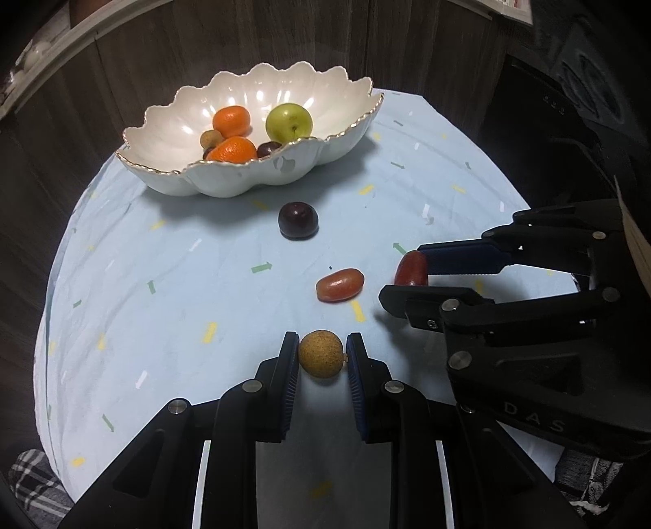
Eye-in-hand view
<question>What's the grasp width for the lighter red oblong fruit at [340, 284], in millimeters?</question>
<answer>About 19 mm</answer>
<question>how long is the thing, the lighter red oblong fruit at [340, 284]
Answer in millimeters.</question>
<answer>About 31 mm</answer>
<question>Planning a pinch grasp: is the dark plum narrower than the 45 mm finger gap? (Y/N)</question>
<answer>Y</answer>
<question>Which of the two, the lighter red oblong fruit at [340, 284] or the small tan round fruit at [322, 354], is further from the camera?</question>
<answer>The lighter red oblong fruit</answer>
<question>Work out how far the dark plum is from the camera's viewpoint. Answer in millimeters.</question>
<answer>About 171 mm</answer>
<question>If you measured straight from the white scalloped bowl at [350, 134] to the lighter red oblong fruit at [340, 284] with a ruler, what would you get, in millimeters?</question>
<answer>About 113 mm</answer>
